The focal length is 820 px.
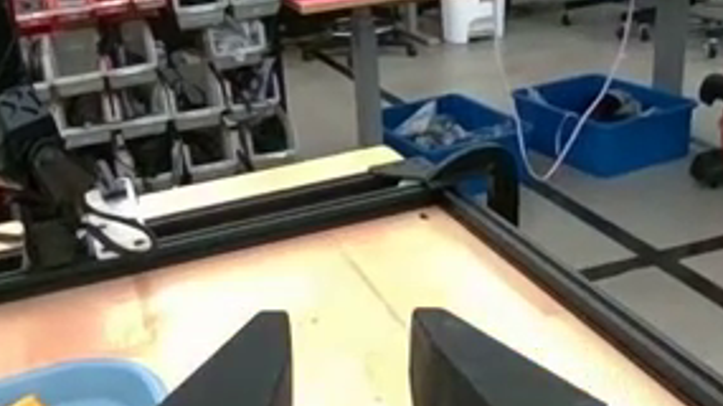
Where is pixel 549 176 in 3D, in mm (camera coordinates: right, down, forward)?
(614, -90, 2827)

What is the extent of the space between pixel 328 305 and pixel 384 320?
4.9 cm

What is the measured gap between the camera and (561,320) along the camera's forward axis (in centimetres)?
60.6

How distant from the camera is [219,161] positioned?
2.367m

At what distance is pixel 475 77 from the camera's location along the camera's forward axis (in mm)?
3637

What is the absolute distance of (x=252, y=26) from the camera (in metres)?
2.226

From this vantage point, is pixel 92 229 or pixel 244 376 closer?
pixel 244 376

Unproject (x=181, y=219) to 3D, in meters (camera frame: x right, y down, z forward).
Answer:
(-0.174, 0.016, 0.771)

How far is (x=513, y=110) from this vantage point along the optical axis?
312.7 centimetres

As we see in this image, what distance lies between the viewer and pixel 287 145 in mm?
2471

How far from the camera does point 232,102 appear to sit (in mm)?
2299

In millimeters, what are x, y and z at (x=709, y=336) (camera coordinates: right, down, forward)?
(774, 300, 1944)

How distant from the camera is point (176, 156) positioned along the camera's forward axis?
227.7 centimetres

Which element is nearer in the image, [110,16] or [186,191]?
[186,191]

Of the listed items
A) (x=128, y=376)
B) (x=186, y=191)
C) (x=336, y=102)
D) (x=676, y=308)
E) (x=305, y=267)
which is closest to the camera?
(x=128, y=376)

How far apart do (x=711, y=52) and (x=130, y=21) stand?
257.2cm

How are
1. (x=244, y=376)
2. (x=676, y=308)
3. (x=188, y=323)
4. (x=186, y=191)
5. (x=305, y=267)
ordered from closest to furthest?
(x=244, y=376) → (x=188, y=323) → (x=305, y=267) → (x=186, y=191) → (x=676, y=308)

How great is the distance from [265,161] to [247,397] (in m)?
2.385

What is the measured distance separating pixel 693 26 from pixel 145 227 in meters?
3.674

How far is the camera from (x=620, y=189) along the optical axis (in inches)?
106.38

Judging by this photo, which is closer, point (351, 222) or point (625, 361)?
point (625, 361)

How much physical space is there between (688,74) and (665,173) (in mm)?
802

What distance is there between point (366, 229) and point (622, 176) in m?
2.200
